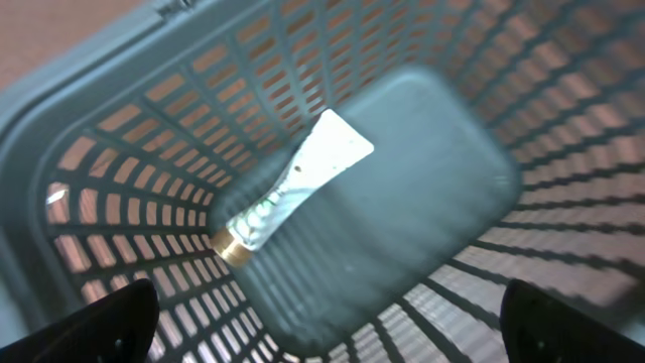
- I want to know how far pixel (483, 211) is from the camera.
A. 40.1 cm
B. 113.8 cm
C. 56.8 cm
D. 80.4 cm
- A
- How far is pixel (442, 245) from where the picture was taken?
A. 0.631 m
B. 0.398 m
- B
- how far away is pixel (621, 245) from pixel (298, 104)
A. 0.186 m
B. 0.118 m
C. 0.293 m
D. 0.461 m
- C
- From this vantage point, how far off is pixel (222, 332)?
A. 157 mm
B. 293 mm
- B
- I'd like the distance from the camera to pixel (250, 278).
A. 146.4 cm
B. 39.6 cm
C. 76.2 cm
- B
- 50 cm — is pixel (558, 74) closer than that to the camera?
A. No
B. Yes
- B
